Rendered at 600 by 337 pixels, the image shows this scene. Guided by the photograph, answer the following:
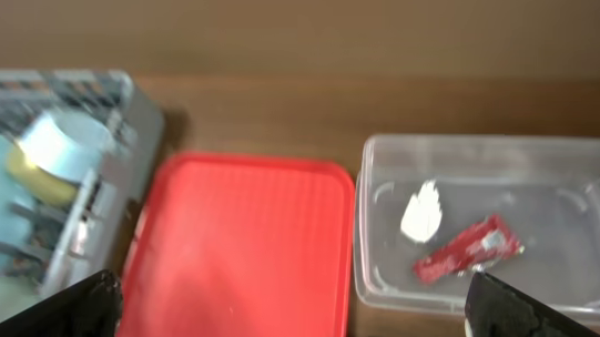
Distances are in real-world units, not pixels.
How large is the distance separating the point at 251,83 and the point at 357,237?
0.33 meters

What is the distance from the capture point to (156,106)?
629 millimetres

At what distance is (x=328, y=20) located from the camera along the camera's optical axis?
516 millimetres

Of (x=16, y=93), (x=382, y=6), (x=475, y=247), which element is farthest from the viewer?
(x=16, y=93)

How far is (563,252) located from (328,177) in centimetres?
31.0

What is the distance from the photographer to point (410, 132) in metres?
0.56

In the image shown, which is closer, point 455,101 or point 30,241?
point 30,241

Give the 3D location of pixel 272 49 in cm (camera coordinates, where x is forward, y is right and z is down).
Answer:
(58.0, -4.5, -19.5)

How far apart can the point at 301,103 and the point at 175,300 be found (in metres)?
0.35

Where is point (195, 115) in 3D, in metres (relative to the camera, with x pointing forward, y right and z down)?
(0.611, -0.179, -0.091)

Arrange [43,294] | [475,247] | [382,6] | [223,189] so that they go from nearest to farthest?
[43,294] < [475,247] < [382,6] < [223,189]

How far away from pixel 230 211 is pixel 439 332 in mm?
310

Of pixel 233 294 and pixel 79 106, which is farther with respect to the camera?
pixel 79 106

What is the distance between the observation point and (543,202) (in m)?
0.48

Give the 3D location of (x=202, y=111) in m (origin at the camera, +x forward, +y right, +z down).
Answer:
(0.613, -0.168, -0.098)

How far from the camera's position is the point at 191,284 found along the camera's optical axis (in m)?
0.48

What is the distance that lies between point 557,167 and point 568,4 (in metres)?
0.21

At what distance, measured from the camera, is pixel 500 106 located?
559mm

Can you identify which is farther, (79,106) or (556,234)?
(79,106)

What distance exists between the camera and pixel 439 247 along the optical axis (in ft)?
1.54

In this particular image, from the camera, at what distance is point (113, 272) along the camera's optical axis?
495 millimetres

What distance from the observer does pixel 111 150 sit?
490 millimetres

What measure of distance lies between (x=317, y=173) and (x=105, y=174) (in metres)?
0.29
